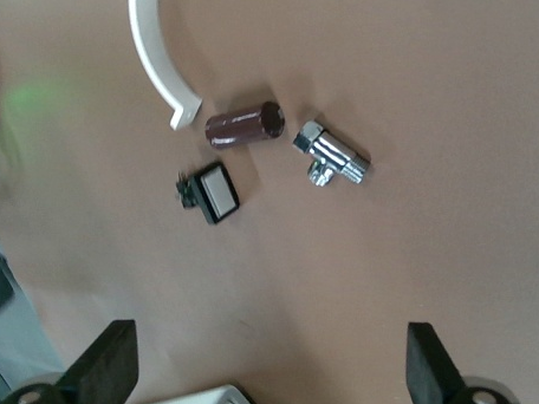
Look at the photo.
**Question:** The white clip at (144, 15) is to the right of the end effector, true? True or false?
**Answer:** False

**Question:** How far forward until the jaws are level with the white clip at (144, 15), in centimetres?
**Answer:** 22.3 cm

